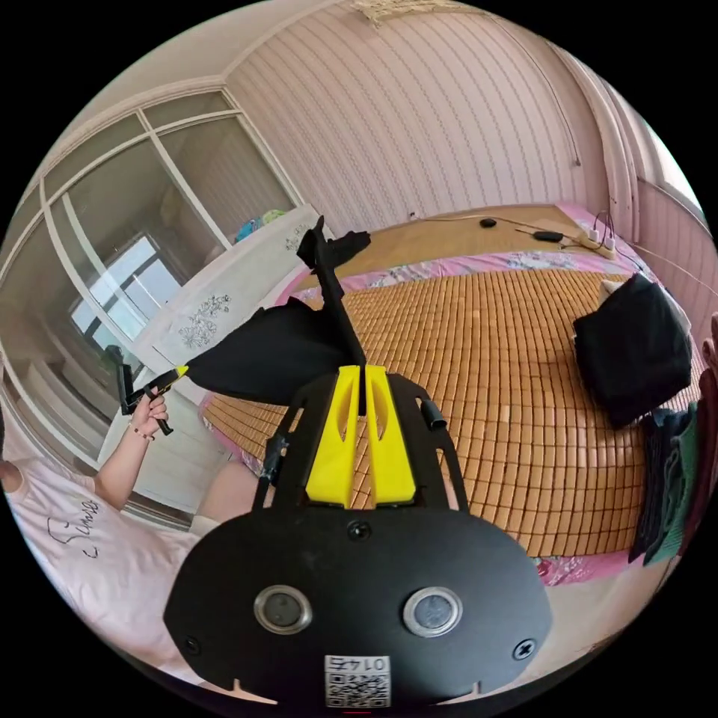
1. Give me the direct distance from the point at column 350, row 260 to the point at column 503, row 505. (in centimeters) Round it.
168 cm
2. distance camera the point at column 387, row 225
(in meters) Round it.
1.79 m
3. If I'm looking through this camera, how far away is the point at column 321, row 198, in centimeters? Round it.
174 cm
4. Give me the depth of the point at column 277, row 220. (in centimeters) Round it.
156 cm
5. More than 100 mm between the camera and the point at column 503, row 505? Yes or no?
yes
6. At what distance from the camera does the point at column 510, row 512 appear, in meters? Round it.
0.27 m
